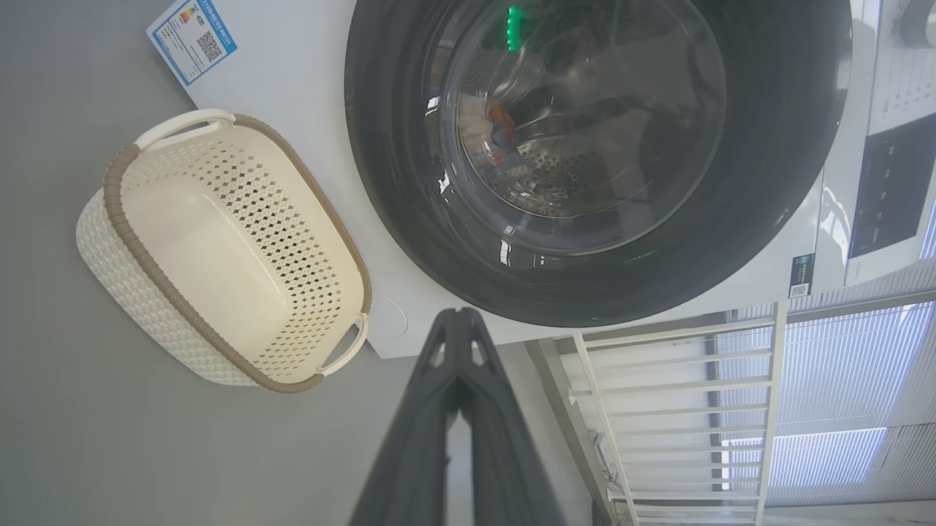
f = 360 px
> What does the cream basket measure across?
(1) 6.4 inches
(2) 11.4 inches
2
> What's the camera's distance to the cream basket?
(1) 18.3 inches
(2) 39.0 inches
1
